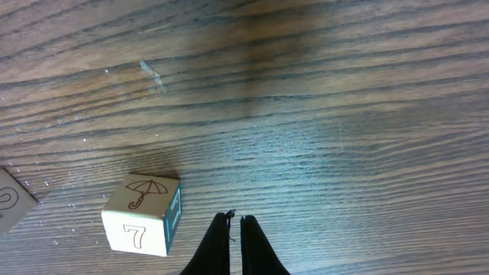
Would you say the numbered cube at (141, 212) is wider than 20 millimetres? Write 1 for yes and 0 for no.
1

